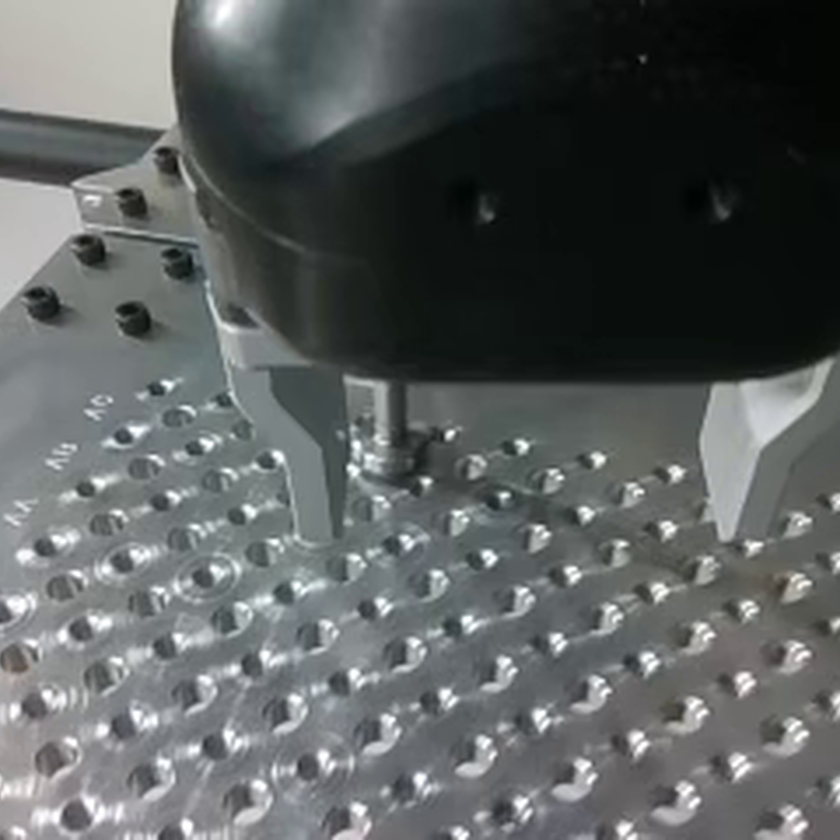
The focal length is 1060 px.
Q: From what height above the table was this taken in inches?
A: Approx. 7.6 inches
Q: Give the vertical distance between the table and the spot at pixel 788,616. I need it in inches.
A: Approx. 0.0 inches
